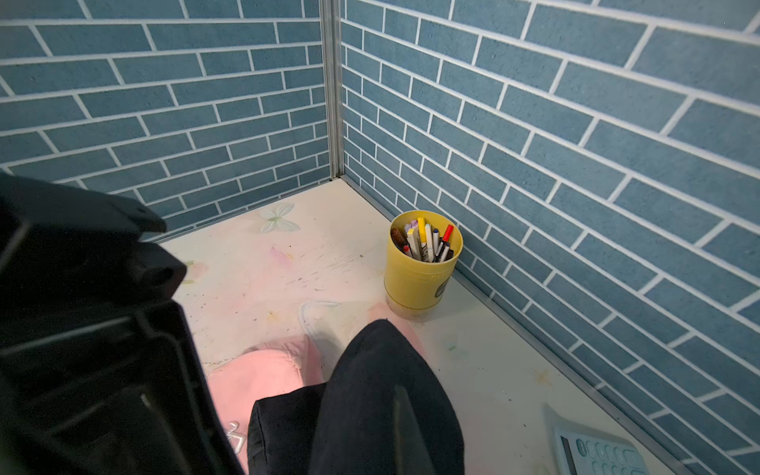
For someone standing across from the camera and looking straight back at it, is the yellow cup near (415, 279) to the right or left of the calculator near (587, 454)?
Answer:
right
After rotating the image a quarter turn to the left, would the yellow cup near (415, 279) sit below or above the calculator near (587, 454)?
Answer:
below
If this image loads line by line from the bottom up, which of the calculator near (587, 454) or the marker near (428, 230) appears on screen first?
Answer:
the calculator
